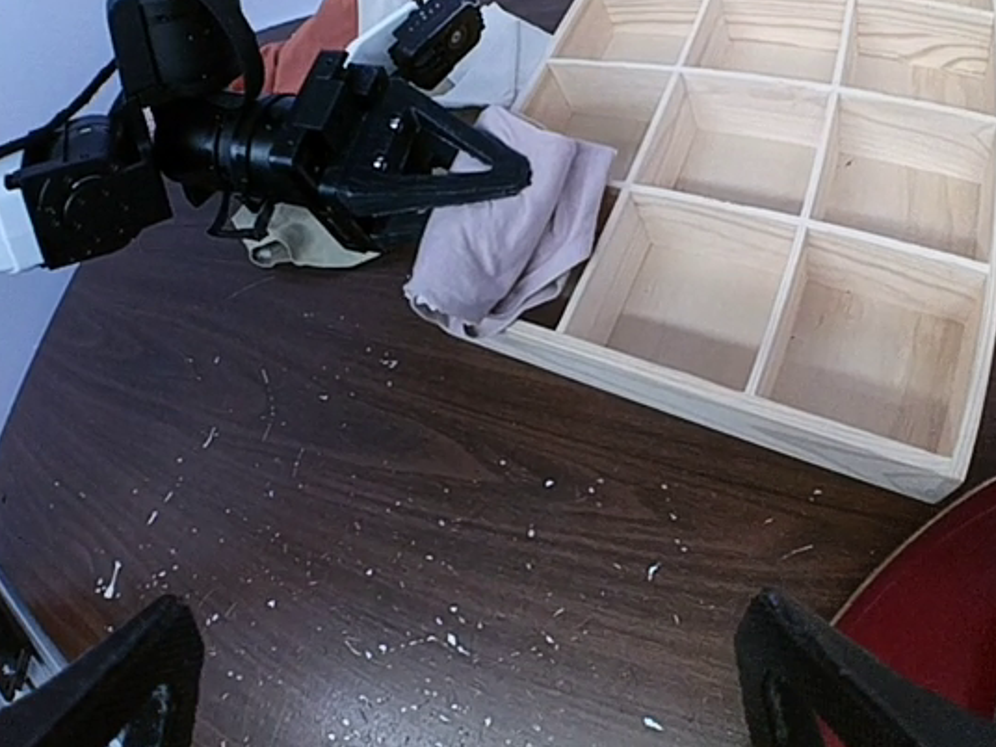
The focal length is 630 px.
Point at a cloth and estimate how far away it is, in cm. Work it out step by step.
Location: (498, 259)
Endpoints: (472, 338), (548, 130)
Size in the image = √((548 - 472)² + (338 - 130)²) = 221 px
Actual size ≈ 10.2 cm
Distance from the camera = focal length · actual size / size in the image = 630 · 10.2 / 221 = 29.1 cm
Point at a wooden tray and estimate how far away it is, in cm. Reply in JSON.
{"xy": [792, 82], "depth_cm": 26.8}
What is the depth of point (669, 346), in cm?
29.0
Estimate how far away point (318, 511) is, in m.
0.345
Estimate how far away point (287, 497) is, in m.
0.361
